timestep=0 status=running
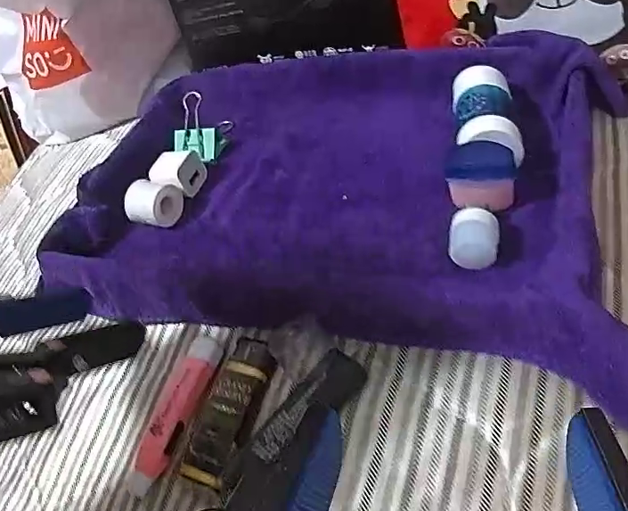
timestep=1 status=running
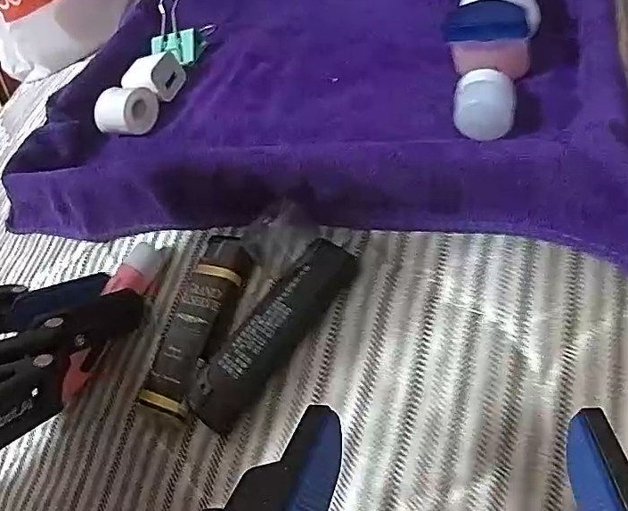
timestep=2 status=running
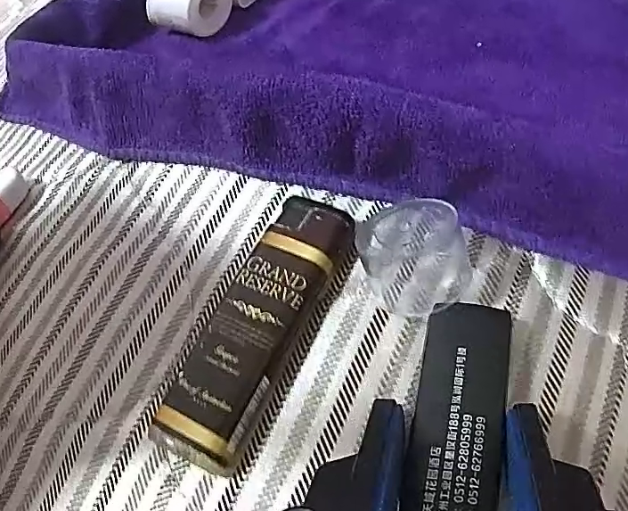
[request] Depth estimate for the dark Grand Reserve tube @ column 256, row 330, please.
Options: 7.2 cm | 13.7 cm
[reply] 13.7 cm
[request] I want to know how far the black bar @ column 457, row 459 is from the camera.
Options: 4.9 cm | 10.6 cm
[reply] 10.6 cm
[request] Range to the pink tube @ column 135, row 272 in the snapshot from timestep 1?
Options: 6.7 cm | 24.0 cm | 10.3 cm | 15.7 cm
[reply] 24.0 cm
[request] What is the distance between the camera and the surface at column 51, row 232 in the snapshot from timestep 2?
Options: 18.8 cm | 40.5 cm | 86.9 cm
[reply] 18.8 cm
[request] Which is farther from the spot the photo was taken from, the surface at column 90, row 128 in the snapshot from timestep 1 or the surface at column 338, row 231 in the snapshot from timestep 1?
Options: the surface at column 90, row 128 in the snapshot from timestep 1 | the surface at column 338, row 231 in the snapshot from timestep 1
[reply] the surface at column 90, row 128 in the snapshot from timestep 1
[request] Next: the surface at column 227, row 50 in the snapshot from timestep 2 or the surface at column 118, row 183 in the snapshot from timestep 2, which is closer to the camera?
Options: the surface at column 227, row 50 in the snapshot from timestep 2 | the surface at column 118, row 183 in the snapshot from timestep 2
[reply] the surface at column 118, row 183 in the snapshot from timestep 2
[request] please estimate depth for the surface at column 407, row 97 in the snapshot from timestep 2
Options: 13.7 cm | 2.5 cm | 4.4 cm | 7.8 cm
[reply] 13.7 cm
